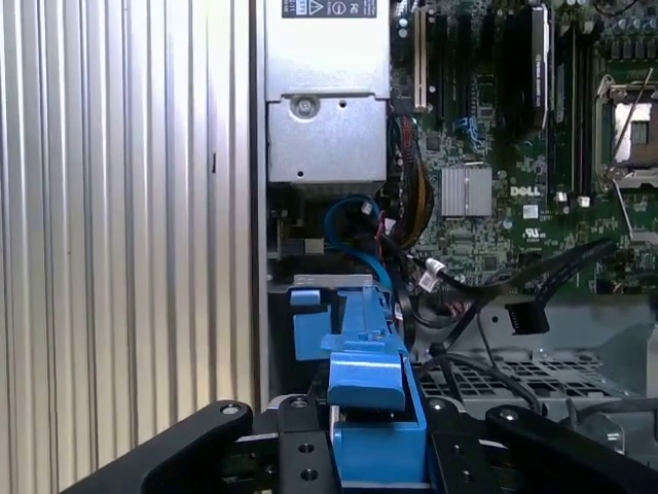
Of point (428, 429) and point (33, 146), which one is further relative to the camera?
point (33, 146)

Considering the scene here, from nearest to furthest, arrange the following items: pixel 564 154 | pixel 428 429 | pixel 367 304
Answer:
1. pixel 428 429
2. pixel 367 304
3. pixel 564 154

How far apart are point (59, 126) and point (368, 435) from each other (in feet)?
1.374

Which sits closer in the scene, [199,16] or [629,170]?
[629,170]

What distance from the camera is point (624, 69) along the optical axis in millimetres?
349

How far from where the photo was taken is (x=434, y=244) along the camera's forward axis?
35.9 centimetres

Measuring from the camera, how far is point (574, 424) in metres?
0.236

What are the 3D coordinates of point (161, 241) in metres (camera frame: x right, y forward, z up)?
(-0.159, 0.383, 0.009)

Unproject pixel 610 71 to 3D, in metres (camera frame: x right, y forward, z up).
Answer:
(0.244, 0.349, 0.156)

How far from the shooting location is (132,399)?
1.279 ft

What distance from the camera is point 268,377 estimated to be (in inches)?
8.53

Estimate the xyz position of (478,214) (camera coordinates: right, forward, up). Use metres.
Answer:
(0.129, 0.350, 0.032)

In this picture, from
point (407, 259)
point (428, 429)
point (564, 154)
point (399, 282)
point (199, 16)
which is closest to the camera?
point (428, 429)

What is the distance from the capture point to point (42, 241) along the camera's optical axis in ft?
1.255

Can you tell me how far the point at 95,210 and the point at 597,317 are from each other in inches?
18.94

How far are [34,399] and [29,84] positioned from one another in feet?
0.986

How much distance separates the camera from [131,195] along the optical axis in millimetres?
382

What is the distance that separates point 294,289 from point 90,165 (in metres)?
0.277

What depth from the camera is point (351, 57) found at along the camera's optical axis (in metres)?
0.211

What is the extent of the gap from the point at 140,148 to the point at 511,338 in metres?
0.390

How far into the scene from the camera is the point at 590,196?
34.1cm

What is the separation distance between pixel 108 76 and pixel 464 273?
14.80 inches

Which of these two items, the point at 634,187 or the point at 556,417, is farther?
the point at 634,187
